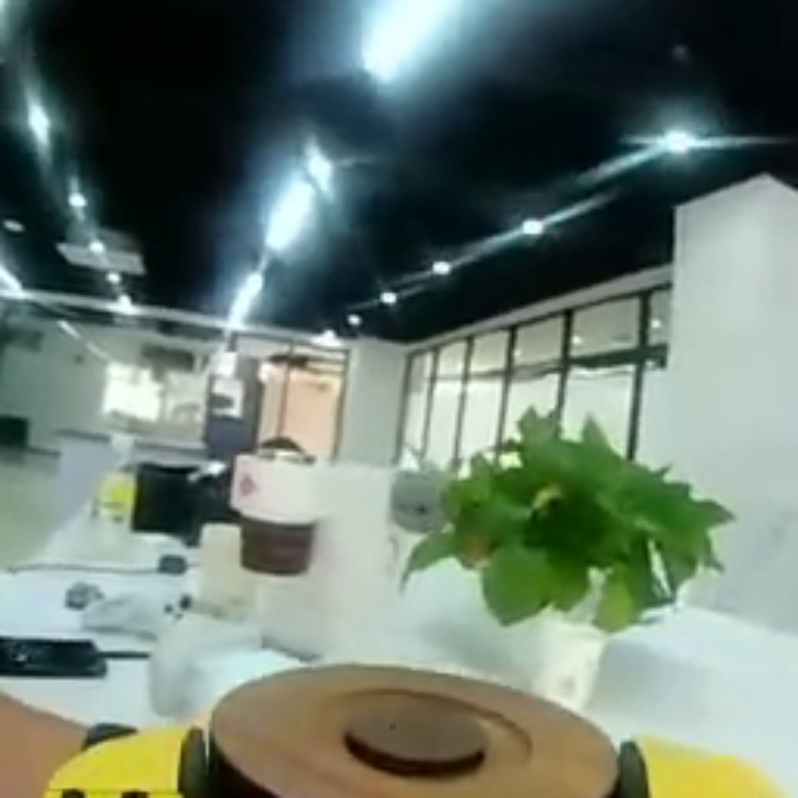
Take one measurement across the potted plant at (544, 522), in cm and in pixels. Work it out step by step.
True size ≈ 27.4 cm
Edges: (475, 458), (644, 615)
Apparent size = √((644 - 475)² + (615 - 458)²) = 231 px
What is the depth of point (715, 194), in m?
3.330
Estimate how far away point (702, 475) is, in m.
3.234
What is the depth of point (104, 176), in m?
4.070
